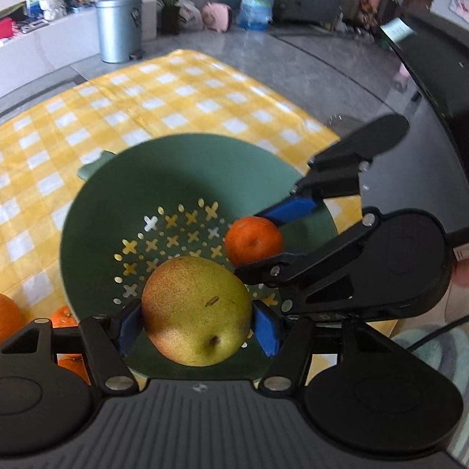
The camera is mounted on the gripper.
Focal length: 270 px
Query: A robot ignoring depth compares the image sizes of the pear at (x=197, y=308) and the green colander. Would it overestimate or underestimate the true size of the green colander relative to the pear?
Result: underestimate
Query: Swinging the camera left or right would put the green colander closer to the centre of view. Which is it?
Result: left
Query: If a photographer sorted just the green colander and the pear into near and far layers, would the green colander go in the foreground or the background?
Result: the background
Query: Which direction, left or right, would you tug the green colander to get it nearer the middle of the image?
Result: right
